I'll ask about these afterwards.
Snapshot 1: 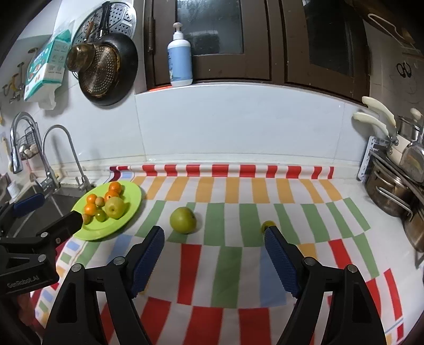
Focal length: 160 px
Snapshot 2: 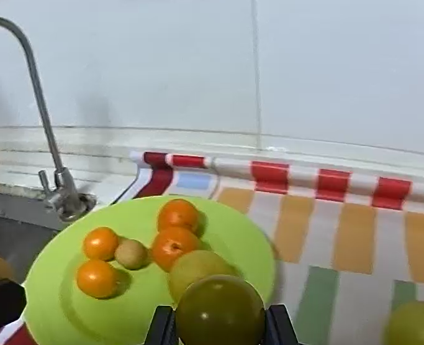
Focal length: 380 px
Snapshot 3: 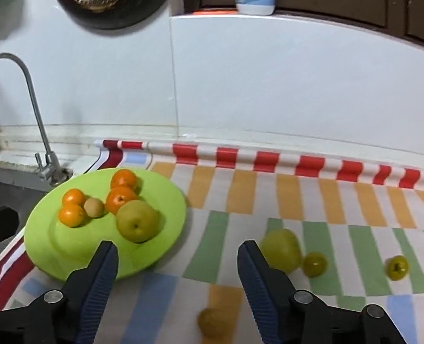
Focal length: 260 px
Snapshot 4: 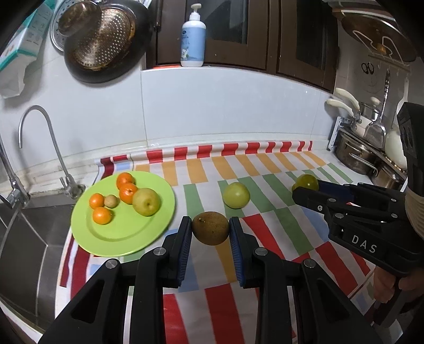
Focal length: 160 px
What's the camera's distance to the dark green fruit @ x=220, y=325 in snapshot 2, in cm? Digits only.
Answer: 10.5
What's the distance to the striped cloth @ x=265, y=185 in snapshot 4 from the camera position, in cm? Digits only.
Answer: 37.0
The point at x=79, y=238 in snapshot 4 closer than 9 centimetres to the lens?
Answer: no
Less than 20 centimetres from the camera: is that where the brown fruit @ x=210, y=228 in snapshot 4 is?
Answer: yes
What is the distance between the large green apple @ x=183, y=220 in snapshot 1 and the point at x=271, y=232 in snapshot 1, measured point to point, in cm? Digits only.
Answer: 19.5
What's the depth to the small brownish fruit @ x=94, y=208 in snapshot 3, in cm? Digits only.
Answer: 32.3
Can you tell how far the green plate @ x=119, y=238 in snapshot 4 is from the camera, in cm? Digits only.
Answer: 23.0
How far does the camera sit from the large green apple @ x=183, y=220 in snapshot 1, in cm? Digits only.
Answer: 27.2
